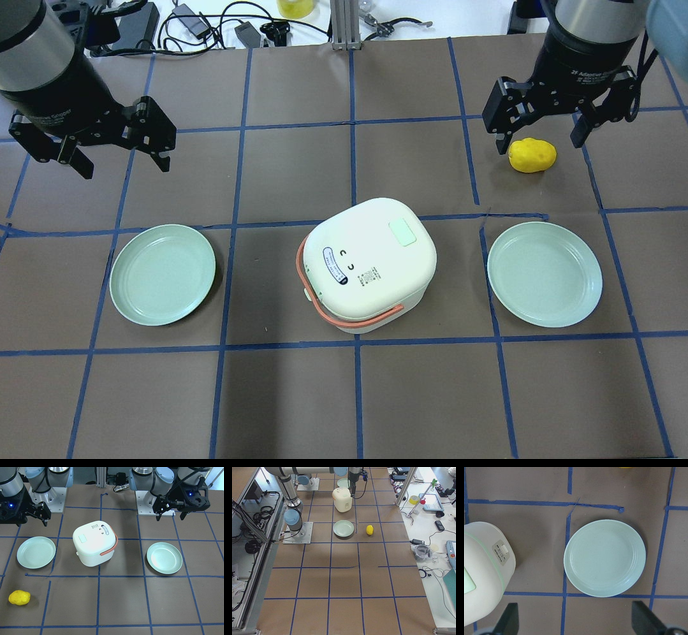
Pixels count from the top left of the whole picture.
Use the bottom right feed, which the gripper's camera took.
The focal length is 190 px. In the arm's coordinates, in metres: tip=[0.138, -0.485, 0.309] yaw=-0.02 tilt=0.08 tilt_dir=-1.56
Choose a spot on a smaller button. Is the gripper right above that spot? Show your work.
Smaller button: pixel (504, 549)
Going straight down, the gripper lands at: (564, 540)
Gap right in the picture ≈ -0.128 m
Gap up in the picture ≈ -0.003 m
Picture right, in the arm's axes = (cos(yaw), sin(yaw)) = (cos(-0.02), sin(-0.02)) = (1.000, -0.020)
Picture up, in the arm's axes = (-sin(yaw), cos(yaw)) = (0.020, 1.000)
Move = gap right × picture right + gap up × picture up = -0.128 × (1.000, -0.020) + (-0.003) × (0.020, 1.000) = (-0.128, 0.000) m
New position = tip + move = (0.138, -0.485) + (-0.128, 0.000) = (0.010, -0.485) m
Distance to move = √((-0.128)² + 0.000²) = 0.128 m
Lined up (within 0.02 m)? 0.128 ≥ 0.02, so no
